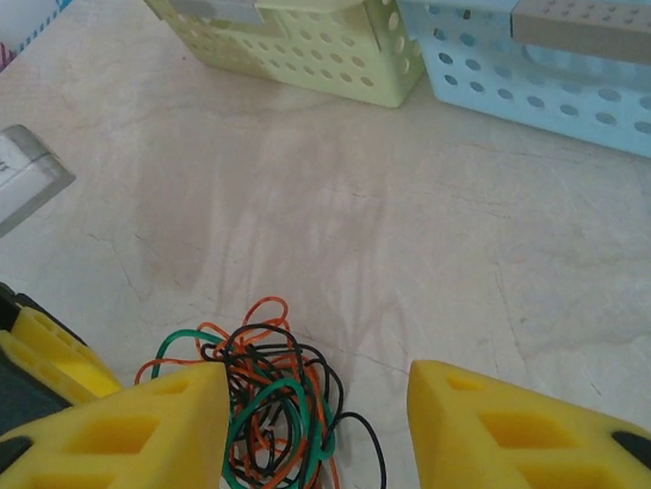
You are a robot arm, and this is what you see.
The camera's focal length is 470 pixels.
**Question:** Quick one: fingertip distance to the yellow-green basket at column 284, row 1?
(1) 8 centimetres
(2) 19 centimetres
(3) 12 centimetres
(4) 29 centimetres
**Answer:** (2) 19 centimetres

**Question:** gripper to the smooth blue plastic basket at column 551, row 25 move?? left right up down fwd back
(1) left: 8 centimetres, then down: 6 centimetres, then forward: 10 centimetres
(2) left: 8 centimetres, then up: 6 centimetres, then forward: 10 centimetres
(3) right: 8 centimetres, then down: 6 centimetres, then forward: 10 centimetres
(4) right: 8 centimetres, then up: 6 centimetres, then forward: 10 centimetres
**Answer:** (4) right: 8 centimetres, then up: 6 centimetres, then forward: 10 centimetres

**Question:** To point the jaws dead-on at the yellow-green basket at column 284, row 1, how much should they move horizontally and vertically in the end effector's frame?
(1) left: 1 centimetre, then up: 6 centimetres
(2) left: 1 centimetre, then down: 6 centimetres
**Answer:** (1) left: 1 centimetre, then up: 6 centimetres

